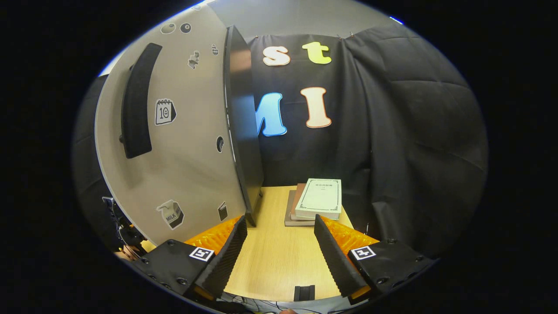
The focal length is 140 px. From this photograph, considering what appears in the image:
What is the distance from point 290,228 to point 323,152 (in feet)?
1.721

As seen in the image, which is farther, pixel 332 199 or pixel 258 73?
pixel 258 73

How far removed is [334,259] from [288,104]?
83.0 cm

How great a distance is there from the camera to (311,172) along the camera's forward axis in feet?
2.702

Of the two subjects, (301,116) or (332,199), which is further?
(301,116)

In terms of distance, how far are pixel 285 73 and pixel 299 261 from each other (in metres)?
1.045

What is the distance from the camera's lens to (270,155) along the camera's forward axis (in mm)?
814

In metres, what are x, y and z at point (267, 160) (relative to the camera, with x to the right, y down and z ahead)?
(-0.073, 0.003, 0.819)

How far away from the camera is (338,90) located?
0.722 meters

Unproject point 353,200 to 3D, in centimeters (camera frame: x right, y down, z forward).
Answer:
(45.4, 28.1, 74.7)

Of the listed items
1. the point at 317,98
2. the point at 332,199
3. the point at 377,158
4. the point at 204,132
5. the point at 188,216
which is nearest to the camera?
the point at 188,216

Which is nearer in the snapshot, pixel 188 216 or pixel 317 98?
pixel 188 216

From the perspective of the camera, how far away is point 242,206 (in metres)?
0.408

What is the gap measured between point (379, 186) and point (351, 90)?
658 mm

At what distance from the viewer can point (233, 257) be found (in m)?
0.080

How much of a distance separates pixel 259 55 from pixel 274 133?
66.8 cm

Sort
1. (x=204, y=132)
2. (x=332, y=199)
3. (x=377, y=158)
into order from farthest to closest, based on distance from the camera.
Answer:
(x=377, y=158), (x=332, y=199), (x=204, y=132)

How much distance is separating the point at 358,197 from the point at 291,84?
34.72 inches

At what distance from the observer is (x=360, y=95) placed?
651 mm

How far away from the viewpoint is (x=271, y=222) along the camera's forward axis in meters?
0.500

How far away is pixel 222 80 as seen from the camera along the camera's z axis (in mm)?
289

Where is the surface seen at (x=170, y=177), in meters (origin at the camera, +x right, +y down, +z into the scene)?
(-0.155, 0.028, 0.152)

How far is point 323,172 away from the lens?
815 millimetres
